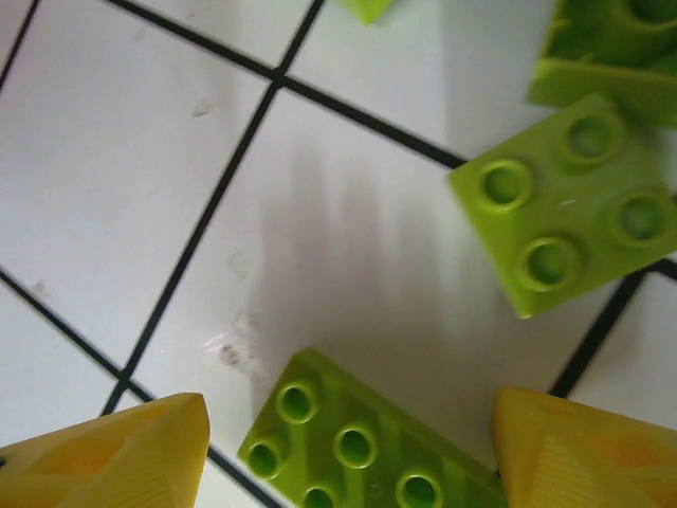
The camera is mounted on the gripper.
1. Who's closer to the camera, the lime green lego at (360,438) or the surface at (664,229)?
The surface at (664,229).
2. Who's closer to the camera, the surface at (401,231) or the surface at (619,425)?
The surface at (619,425).
3. Who's closer to the camera, the surface at (597,21) or the surface at (402,351)?
The surface at (597,21).
4. Tell me the distance from the camera to the surface at (633,461). Give it in cm. Round it. Say it as you would aloud.
Seven centimetres.
5. Depth estimate for the surface at (665,272), please. Give it in cm. Round it. Say it as you would aloud.
Nine centimetres.
6. What distance separates the surface at (665,272) from the lime green lego at (360,438), in cm? Round it. Say it as you would aloud.
Seven centimetres.
